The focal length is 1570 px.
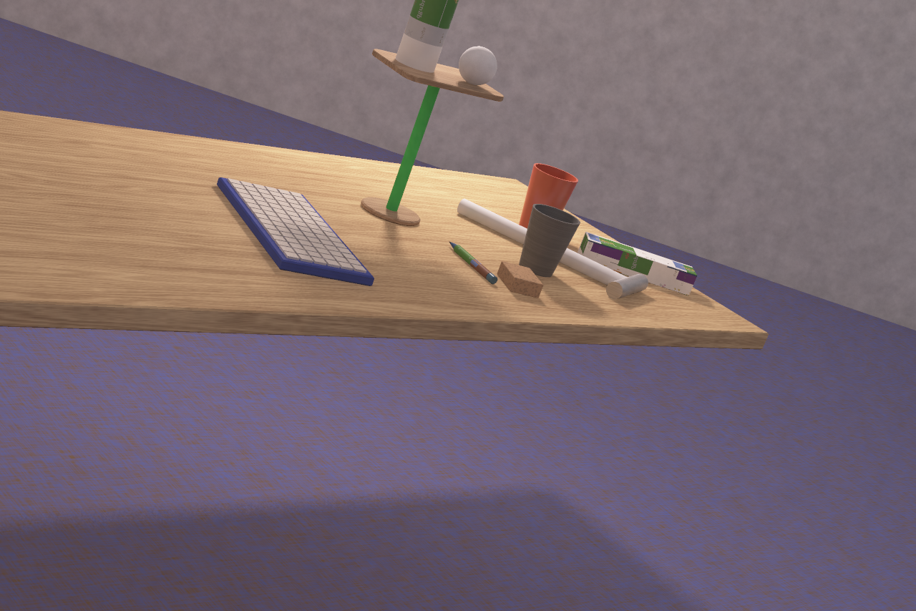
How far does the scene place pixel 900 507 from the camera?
3875 millimetres

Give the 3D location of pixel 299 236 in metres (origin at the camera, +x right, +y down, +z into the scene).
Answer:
(-0.208, -0.091, 2.065)

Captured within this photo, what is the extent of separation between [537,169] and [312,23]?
10.018ft

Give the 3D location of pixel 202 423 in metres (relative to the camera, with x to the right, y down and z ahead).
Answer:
(-0.480, 0.221, 2.957)

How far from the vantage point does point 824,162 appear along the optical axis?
5580 mm

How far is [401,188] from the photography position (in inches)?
93.18

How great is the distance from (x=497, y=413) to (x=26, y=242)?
1892 mm

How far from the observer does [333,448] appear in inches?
120.24

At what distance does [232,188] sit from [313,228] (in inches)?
5.56

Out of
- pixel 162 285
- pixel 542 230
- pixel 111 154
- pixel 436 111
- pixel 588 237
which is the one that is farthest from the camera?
pixel 436 111

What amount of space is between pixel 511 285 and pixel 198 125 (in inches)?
116.50

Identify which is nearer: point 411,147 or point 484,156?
point 411,147

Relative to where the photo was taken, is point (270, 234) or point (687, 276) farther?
point (687, 276)

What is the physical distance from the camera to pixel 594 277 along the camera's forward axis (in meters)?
2.430

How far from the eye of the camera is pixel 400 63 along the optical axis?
7.489ft

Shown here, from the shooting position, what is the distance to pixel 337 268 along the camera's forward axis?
200.3 centimetres

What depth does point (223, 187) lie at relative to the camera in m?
2.185
